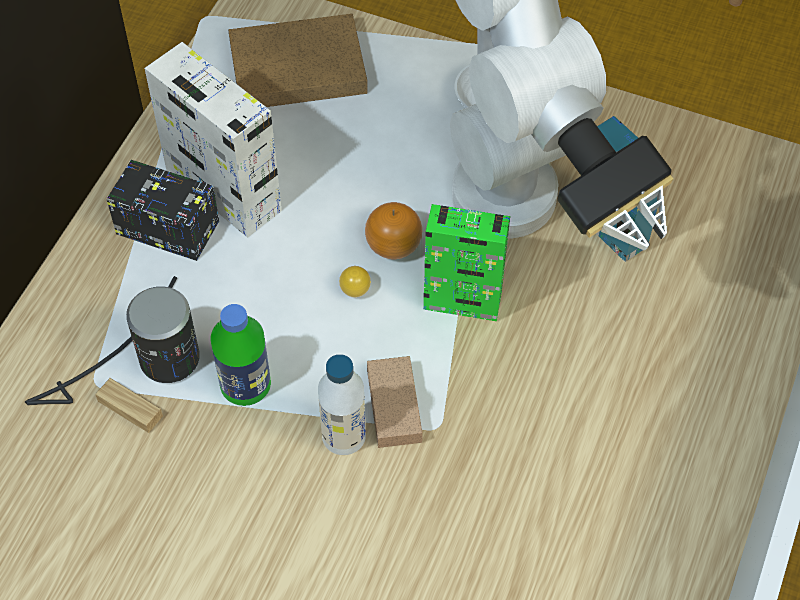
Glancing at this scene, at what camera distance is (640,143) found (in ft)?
5.140

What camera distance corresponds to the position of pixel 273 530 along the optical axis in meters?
1.645

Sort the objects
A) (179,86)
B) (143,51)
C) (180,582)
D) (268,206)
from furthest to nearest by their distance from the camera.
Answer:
1. (143,51)
2. (268,206)
3. (179,86)
4. (180,582)

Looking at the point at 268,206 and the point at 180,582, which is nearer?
the point at 180,582

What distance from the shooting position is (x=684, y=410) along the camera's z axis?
1.732 meters

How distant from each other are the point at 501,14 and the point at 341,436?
1.671 ft

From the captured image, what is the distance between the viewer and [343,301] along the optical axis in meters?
1.816

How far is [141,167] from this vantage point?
6.014ft

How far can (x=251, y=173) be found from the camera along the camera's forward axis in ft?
5.834

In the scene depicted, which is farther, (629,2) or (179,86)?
(629,2)

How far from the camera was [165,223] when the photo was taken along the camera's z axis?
1.801 m

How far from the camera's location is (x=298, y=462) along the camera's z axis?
1693 millimetres

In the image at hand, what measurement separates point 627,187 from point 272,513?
548 mm

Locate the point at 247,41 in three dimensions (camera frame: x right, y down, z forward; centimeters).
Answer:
(-21.4, -36.3, 201.8)

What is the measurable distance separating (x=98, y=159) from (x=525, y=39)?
109.1cm

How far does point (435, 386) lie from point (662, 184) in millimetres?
382

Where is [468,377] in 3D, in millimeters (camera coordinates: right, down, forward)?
(84, 95, 1756)

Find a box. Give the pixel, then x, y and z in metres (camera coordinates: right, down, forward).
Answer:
(216, 136), at (-0.221, -0.197, 1.731)
